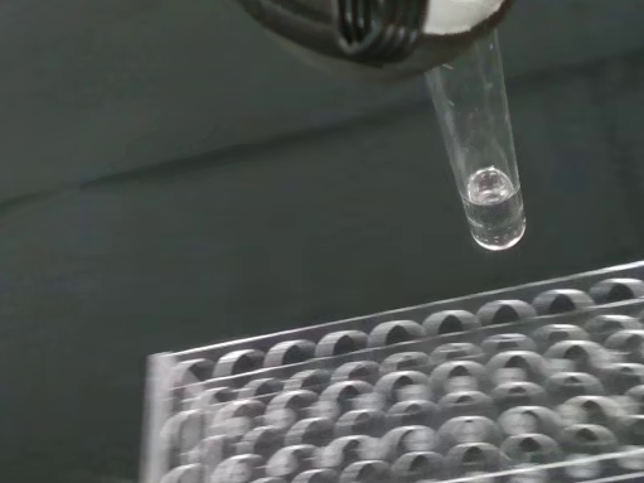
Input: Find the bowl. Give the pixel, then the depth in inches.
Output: Not in this picture
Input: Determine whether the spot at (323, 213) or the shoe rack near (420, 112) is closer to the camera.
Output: No shoe rack in this image
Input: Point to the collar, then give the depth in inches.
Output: Not visible
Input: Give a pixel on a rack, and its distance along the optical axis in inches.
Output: (449, 416), 15 inches
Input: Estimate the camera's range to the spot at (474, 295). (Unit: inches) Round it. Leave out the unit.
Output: 16
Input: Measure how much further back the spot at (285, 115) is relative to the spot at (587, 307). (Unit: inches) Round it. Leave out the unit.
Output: 5
